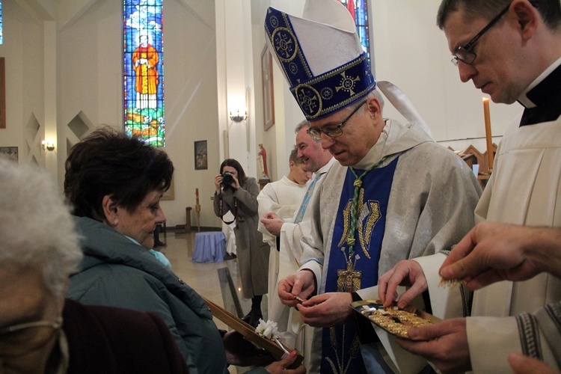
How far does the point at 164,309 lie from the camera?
1225 millimetres

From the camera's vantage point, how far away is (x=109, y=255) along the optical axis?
117 centimetres

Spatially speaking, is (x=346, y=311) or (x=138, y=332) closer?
(x=138, y=332)

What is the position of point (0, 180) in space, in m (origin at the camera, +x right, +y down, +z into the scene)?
(-0.42, -0.01, 0.63)

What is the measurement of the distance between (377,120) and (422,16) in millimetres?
9255

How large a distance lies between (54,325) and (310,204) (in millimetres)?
2234

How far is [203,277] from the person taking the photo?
23.6ft

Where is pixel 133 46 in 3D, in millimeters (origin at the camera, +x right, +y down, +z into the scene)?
(-5205, -4993, 14945)

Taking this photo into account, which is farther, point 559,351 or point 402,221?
point 402,221

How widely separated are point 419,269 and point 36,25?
15985 mm

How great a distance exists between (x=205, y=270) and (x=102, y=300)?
693cm

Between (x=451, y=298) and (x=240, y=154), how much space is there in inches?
314

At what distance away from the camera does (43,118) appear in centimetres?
1334

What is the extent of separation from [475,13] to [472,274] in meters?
0.73

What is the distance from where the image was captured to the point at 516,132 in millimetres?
1268

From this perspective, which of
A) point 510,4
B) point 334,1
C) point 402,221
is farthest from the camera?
point 334,1

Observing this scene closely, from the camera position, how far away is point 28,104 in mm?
13859

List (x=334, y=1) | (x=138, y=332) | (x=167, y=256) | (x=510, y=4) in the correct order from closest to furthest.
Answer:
(x=138, y=332), (x=510, y=4), (x=334, y=1), (x=167, y=256)

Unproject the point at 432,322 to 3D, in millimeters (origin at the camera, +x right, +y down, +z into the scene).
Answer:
(414, 367, 1148)

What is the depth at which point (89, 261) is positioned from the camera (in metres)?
1.16

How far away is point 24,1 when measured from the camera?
12.5 meters

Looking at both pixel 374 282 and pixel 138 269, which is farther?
pixel 374 282

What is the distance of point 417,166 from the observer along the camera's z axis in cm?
174
